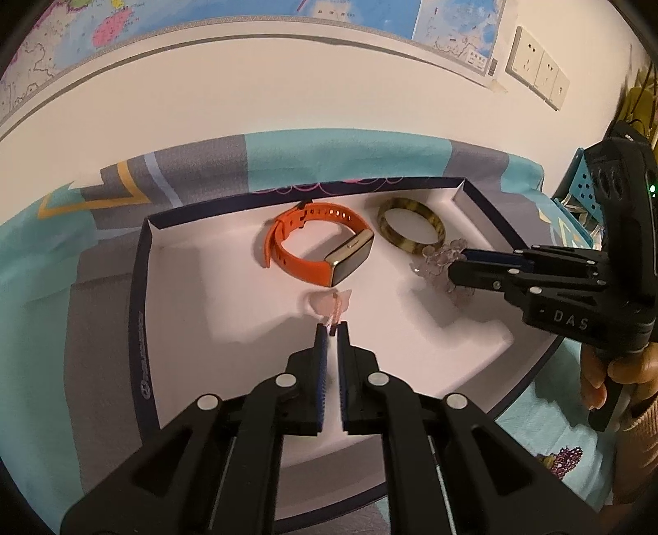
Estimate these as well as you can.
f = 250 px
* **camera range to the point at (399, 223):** 21.1 cm
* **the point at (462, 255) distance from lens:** 16.2 cm
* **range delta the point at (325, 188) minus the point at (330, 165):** -5.3 cm
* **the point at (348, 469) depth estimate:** 9.5 cm
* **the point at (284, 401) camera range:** 7.1 cm
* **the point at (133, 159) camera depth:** 15.9 cm
